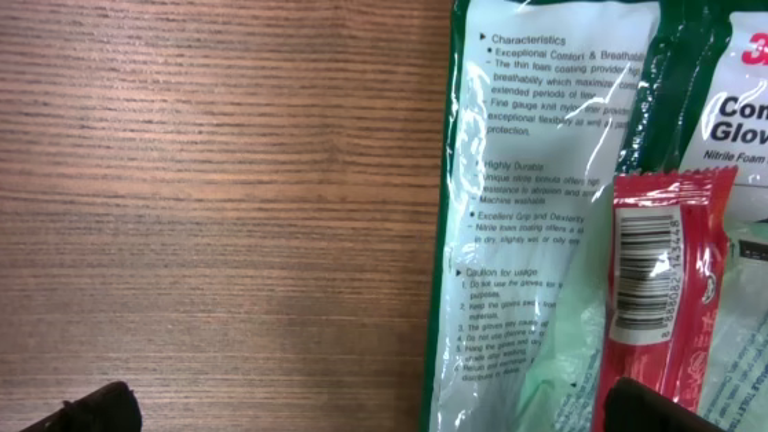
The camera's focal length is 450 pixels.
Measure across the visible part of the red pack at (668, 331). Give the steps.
Physical span ≈ 2.6 cm
Opposite edges: (607, 326), (710, 336)
Apparent span = √((710 - 607)² + (336 - 326)²) = 103 px
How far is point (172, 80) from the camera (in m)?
0.13
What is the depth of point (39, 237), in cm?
14.4
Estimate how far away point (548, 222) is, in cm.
13.6
